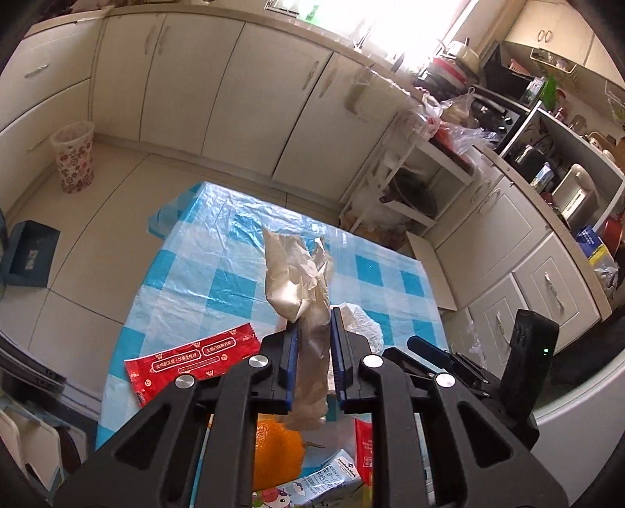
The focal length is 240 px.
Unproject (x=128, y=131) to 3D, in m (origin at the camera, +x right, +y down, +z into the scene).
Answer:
(-0.910, -0.613, 0.823)

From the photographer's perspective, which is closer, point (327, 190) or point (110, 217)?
point (110, 217)

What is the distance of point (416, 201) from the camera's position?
996 millimetres

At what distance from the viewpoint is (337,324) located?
0.335 feet

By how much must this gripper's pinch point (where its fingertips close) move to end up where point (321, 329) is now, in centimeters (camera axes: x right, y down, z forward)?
(0.5, 0.1, -2.1)

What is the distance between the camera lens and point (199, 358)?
0.211 m

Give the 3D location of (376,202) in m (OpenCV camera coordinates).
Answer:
(0.279, -0.221, 0.992)

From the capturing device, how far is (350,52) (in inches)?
26.58

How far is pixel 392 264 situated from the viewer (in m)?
0.469

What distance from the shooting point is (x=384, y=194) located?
88.4 centimetres

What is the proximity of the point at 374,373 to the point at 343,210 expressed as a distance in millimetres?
1168

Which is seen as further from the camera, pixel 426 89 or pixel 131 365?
pixel 426 89

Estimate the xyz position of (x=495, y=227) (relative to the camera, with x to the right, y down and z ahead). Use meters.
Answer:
(0.704, -0.101, 0.722)

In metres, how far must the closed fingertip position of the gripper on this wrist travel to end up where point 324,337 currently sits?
0.023

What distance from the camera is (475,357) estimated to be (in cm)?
64.6

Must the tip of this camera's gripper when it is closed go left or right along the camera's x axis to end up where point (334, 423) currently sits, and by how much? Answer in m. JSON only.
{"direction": "right", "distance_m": 0.027}

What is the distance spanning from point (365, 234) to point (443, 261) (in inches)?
14.92

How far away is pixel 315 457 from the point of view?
18.8 centimetres

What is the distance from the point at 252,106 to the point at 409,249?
883mm

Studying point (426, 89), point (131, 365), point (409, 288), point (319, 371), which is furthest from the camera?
point (426, 89)

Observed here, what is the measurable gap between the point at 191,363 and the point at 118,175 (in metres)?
1.074

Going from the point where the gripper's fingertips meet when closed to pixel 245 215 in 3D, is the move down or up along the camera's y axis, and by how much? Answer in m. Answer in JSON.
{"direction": "up", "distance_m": 0.097}

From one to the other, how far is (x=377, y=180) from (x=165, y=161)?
1.021 meters

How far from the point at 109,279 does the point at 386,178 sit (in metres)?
1.066

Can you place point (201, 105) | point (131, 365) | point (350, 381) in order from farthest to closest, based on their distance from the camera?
point (201, 105) > point (131, 365) > point (350, 381)

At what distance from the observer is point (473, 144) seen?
0.787 m

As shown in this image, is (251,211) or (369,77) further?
(369,77)
